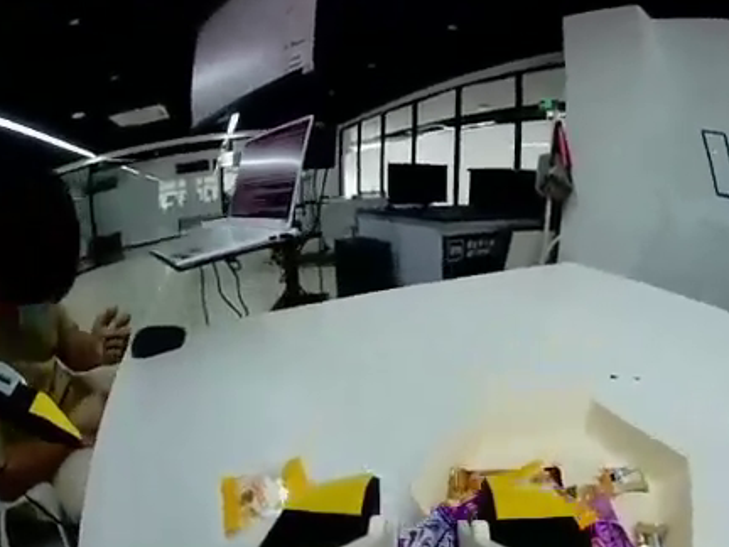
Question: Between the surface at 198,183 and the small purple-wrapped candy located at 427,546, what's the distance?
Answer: Roughly 614.4cm.

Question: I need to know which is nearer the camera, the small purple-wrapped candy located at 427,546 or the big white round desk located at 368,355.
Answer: The small purple-wrapped candy.

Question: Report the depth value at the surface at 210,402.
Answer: The camera is 36.3cm from the surface at 210,402.

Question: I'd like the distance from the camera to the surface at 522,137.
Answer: The surface at 522,137 sits about 327.1cm away.

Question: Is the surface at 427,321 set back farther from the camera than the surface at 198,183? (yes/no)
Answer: No

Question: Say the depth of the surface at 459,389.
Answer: The camera is 36.8cm from the surface at 459,389.

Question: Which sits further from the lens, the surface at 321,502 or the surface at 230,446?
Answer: It would be the surface at 230,446.

